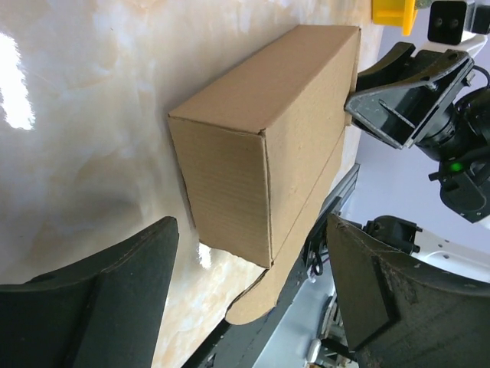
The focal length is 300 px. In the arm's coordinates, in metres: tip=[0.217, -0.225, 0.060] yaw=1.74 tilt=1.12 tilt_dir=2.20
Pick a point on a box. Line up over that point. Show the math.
Box: at (257, 137)
Spot straight below the gripper: (174, 199)
Offset right in the image ≈ -0.005 m, ignoring height (the point only appears right of the landing spot because of the viewpoint)
Offset up in the image ≈ 0.047 m
Image right, in the arm's axes = (cos(yaw), sin(yaw)) = (cos(1.74), sin(1.74)) = (-0.168, 0.986)
Image up, in the arm's axes = (-sin(yaw), cos(yaw)) = (-0.986, -0.168)
Move = offset right × image right + offset up × image up = -0.005 × (-0.168, 0.986) + 0.047 × (-0.986, -0.168) = (-0.046, -0.013) m
New position = tip + move = (0.217, -0.225) + (-0.046, -0.013) = (0.171, -0.238) m
Distance to move = √((-0.046)² + (-0.013)²) = 0.048 m
Lined up to begin with (within 0.02 m)? 0.048 ≥ 0.02, so no
